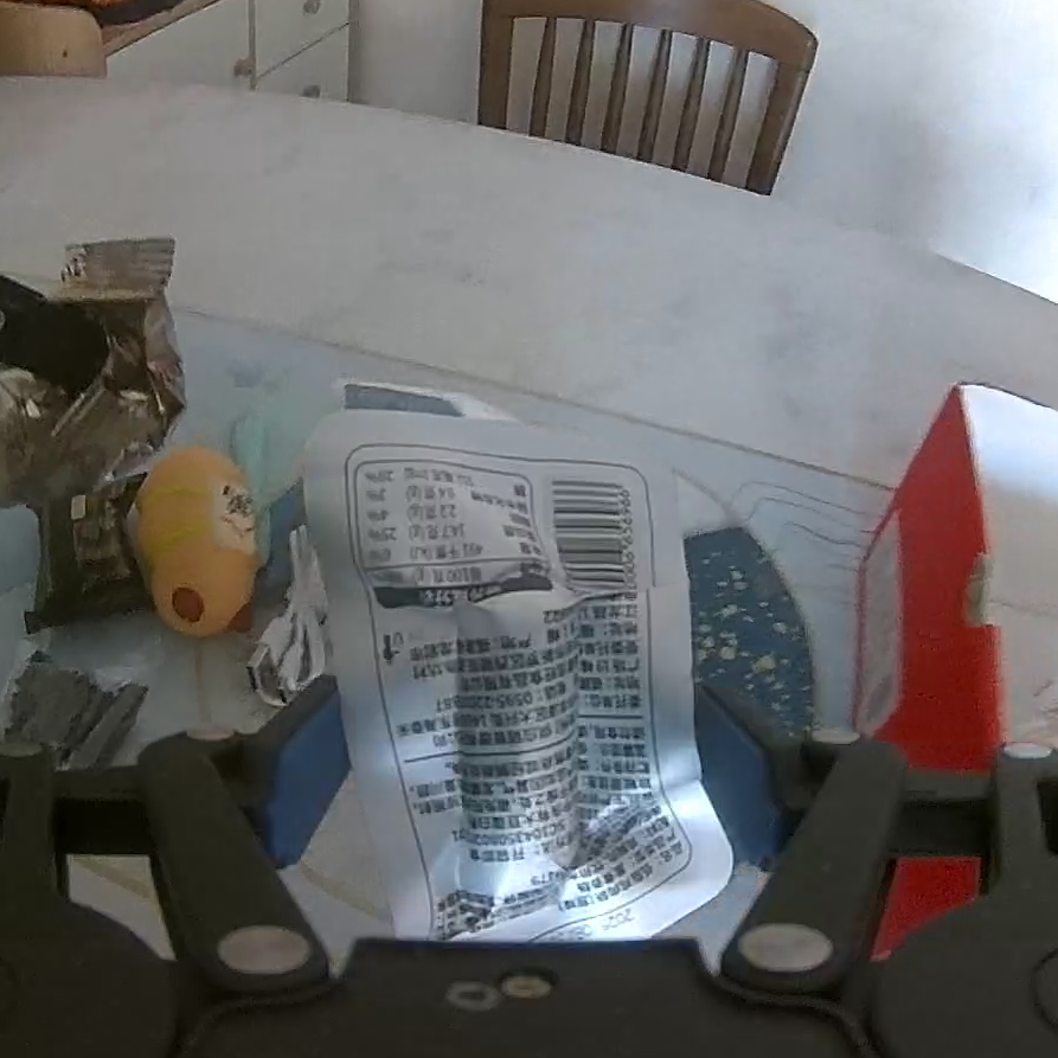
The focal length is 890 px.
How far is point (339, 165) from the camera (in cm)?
59.5
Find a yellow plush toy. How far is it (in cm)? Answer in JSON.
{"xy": [197, 532], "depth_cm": 30.3}
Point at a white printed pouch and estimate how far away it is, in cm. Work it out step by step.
Position in the image: (513, 627)
Edge pixels: (339, 688), (691, 631)
Span in the image = √((691 − 339)² + (688 − 631)²) = 357 px
Physical span ≈ 5.7 cm
Depth = focal length × physical span ÷ span in the image = 890 × 5.7 ÷ 357 = 14.2 cm
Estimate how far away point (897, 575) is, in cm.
32.4
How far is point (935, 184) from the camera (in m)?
1.151
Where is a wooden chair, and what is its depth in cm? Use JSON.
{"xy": [643, 71], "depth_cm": 112.6}
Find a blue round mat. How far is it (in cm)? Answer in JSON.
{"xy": [743, 617], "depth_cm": 36.0}
